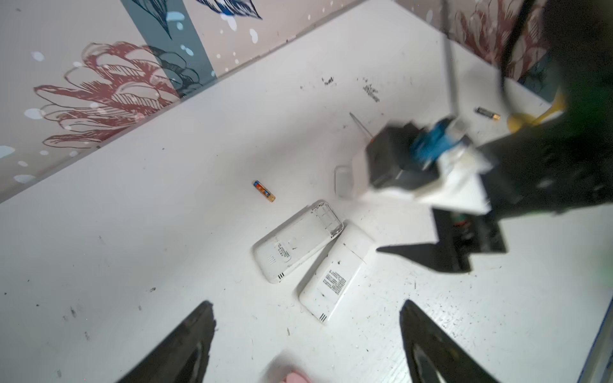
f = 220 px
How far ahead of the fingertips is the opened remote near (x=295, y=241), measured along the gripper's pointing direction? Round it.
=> 7 in.
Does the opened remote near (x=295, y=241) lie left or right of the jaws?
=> Left.
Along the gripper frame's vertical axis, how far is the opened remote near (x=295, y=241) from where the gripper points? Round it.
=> 5 in down.
